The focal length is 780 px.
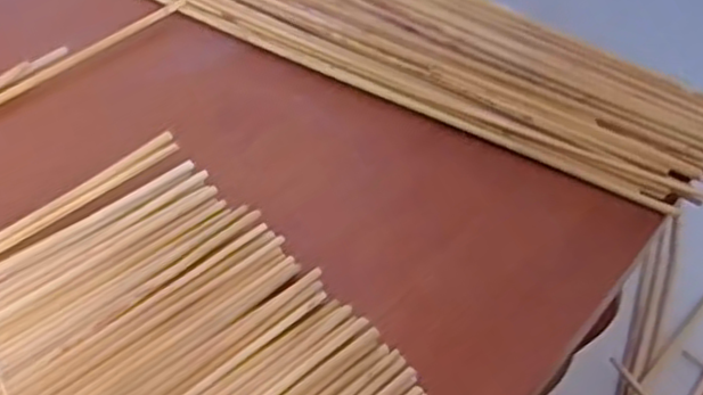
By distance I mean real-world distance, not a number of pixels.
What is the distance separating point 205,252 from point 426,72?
0.25m

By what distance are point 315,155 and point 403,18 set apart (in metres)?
0.16

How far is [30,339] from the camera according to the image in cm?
41.5

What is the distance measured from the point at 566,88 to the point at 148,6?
1.135ft

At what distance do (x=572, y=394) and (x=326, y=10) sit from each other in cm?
54.4

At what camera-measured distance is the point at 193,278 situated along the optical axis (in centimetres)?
45.9

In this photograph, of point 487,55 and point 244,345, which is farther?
point 487,55

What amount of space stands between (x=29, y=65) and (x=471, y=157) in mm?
335

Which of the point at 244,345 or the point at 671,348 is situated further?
the point at 671,348

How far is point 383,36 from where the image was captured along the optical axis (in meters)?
0.65

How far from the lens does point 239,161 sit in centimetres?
57.0

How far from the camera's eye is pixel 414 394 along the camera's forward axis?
1.397ft

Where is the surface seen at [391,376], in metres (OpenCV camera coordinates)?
(0.021, 0.097, 0.431)

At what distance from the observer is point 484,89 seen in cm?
61.5

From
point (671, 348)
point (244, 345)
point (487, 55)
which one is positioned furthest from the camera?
point (671, 348)

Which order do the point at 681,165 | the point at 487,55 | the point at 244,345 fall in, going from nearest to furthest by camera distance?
the point at 244,345, the point at 681,165, the point at 487,55

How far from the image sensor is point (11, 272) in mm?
439

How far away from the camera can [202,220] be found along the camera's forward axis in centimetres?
49.4

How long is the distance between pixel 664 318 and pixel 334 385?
0.68 metres

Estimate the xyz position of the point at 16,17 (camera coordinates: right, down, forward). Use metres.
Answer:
(-0.273, -0.147, 0.618)

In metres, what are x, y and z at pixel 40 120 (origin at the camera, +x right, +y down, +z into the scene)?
(-0.221, -0.055, 0.541)

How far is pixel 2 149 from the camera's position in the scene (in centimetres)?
52.9
